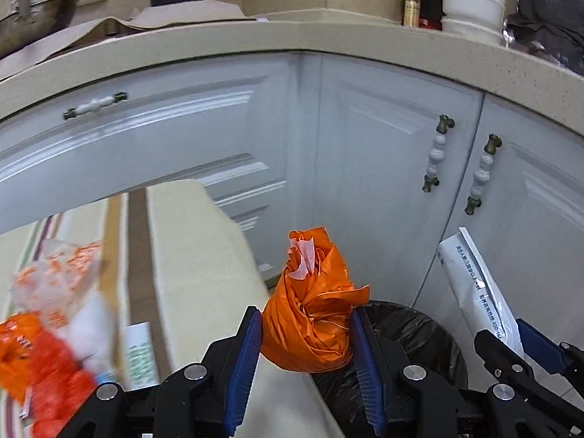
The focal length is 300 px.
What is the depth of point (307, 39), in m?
0.50
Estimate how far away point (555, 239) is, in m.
0.29
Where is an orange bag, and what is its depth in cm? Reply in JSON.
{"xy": [312, 302], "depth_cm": 11.3}
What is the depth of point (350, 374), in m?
0.49
